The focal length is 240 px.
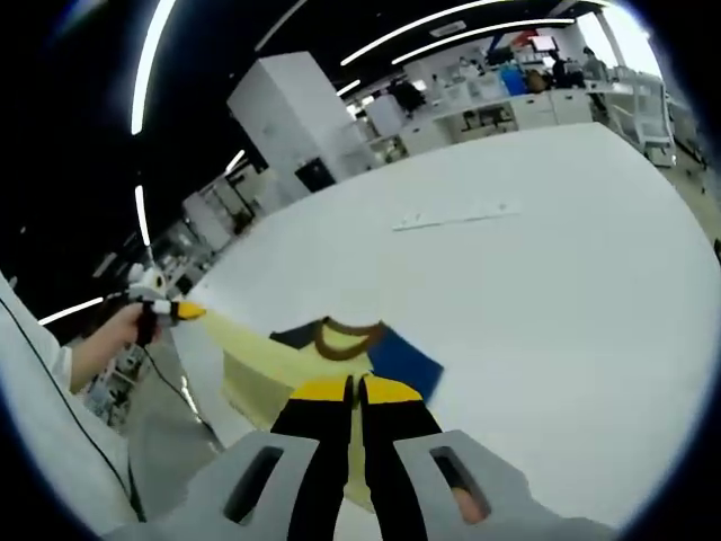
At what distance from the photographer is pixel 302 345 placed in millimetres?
395

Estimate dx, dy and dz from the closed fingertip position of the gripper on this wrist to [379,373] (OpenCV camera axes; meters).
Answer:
(0.016, 0.070, 0.148)

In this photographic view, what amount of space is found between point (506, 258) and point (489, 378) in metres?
0.185

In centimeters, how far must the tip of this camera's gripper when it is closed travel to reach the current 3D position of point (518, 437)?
16.4

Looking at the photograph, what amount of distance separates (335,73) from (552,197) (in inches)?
262.49

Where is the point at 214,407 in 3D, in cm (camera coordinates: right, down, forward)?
(-30.1, 28.8, 38.1)

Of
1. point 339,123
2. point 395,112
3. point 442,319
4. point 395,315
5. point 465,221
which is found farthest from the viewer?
point 339,123

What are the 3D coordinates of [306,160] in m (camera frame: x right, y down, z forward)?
(-0.650, -1.450, 2.847)

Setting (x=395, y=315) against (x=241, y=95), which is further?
(x=241, y=95)

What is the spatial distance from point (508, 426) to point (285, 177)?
3.648m

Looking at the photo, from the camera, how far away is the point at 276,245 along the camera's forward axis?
1020mm

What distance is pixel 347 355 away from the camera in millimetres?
327

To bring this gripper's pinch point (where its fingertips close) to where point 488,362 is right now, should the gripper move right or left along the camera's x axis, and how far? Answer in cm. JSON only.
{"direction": "right", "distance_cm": 13.0}

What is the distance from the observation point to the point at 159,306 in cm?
30.8

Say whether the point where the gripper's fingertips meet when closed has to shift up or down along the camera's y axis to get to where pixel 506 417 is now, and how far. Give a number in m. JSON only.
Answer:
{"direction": "down", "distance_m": 0.082}

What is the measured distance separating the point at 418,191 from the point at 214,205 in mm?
7267

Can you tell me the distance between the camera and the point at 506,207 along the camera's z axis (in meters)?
0.386

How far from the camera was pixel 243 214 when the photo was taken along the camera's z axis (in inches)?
258.25

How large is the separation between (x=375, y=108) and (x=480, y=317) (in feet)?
8.177

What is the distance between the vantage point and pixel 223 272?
50.27 inches

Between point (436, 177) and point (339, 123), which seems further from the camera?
point (339, 123)

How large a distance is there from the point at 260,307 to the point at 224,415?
0.323 metres

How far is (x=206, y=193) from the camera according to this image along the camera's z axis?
19.453 feet

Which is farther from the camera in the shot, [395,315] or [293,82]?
[293,82]

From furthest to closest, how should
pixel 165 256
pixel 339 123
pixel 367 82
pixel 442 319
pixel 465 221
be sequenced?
pixel 367 82 > pixel 165 256 > pixel 339 123 > pixel 465 221 > pixel 442 319

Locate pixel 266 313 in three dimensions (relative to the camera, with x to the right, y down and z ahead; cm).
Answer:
(-22.8, 10.7, 57.0)

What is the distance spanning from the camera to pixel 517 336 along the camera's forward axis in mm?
216
